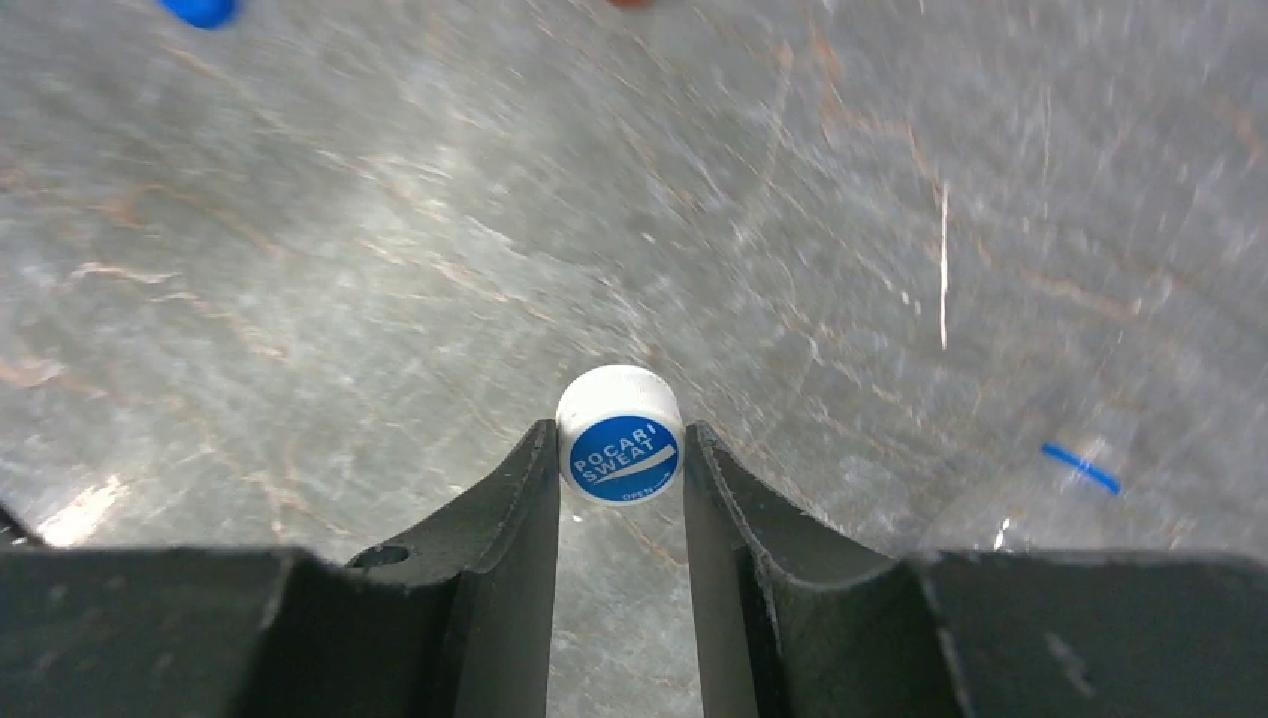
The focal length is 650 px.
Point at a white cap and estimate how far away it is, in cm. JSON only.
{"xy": [618, 418], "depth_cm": 13.6}
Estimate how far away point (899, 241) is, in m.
0.28
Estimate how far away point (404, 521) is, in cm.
29.2
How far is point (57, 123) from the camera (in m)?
0.27
